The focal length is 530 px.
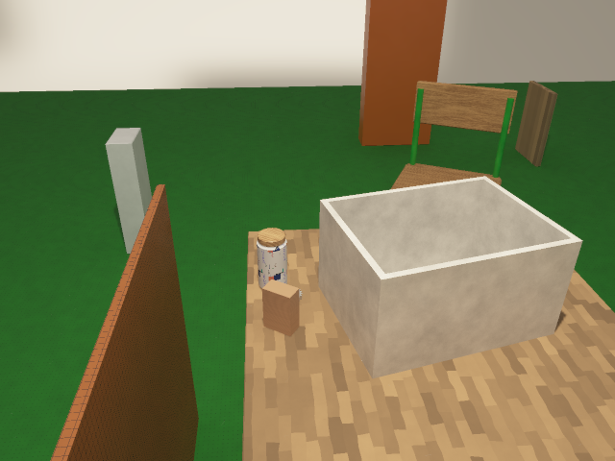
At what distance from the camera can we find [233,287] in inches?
95.15

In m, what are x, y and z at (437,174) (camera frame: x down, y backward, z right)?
(-0.258, -2.407, 0.597)

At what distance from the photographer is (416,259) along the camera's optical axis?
1239mm

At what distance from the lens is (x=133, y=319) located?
98.0 centimetres

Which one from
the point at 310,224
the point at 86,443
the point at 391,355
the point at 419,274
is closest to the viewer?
the point at 86,443

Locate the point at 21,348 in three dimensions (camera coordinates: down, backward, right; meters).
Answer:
(0.463, -2.064, -1.124)

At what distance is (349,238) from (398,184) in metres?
1.402

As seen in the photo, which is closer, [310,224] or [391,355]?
[391,355]

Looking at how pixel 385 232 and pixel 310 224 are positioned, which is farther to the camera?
pixel 310 224

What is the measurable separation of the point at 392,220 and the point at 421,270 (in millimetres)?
305

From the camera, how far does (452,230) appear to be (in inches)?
48.38

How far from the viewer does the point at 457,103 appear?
7.544ft

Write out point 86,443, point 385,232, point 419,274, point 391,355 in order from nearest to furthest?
point 86,443
point 419,274
point 391,355
point 385,232

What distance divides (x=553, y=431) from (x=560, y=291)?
0.889 ft

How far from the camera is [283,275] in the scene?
116.8 centimetres

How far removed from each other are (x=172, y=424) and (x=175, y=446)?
0.070 meters

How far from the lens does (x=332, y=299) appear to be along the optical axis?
1.117 m

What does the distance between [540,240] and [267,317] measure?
0.564 meters

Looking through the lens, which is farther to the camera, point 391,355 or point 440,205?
point 440,205

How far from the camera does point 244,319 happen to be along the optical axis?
2.222 m

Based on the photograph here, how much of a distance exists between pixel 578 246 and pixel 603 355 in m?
0.232

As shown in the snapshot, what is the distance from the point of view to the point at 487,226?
47.16 inches

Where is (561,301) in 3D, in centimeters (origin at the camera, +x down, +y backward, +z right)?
(13.7, -101.8, 49.3)
